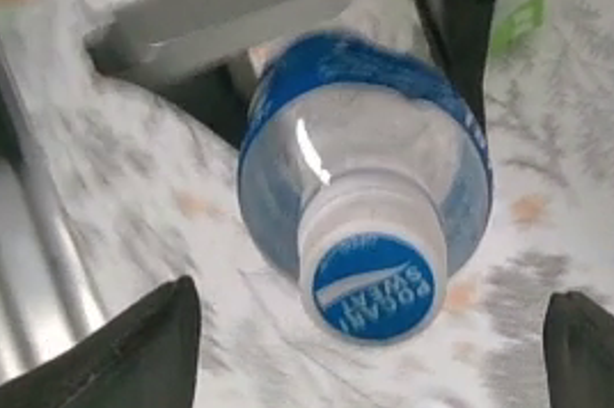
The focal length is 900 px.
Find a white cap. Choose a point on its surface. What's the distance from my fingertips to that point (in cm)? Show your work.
Where the fingertips would meet: pixel (371, 307), depth ~ 14.9 cm
White cap: pixel (370, 234), depth ~ 17.6 cm
Forward = object depth - fingertip depth = 17.6 - 14.9 = 2.7 cm
Right of the fingertips ~ -0.1 cm
Down from the fingertips ~ -1.1 cm
Straight-line distance = sqrt(forward**2 + right**2 + down**2) = sqrt(2.7**2 + (-0.1)**2 + (-1.1)**2) = 2.9 cm
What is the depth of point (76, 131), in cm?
50.8
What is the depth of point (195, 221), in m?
0.48
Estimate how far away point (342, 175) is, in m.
0.20
